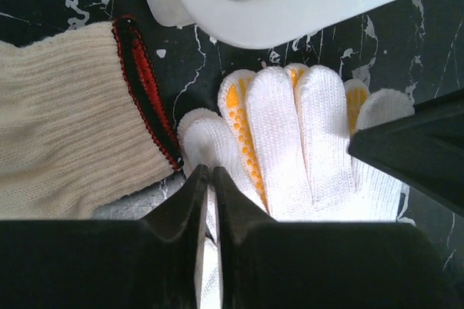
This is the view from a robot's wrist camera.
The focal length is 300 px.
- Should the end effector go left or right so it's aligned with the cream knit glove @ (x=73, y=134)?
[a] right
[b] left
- [b] left
